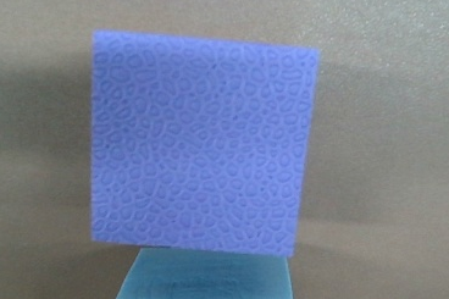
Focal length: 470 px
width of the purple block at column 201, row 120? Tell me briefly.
The estimated width of the purple block at column 201, row 120 is 0.06 m.
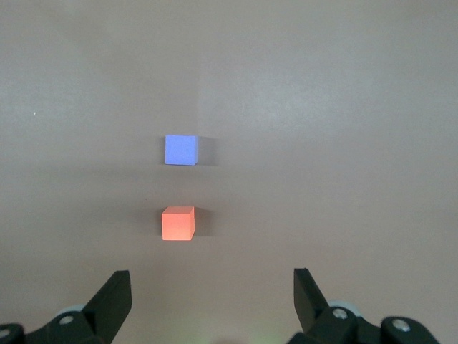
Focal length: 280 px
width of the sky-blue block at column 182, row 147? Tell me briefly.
The estimated width of the sky-blue block at column 182, row 147 is 0.07 m.
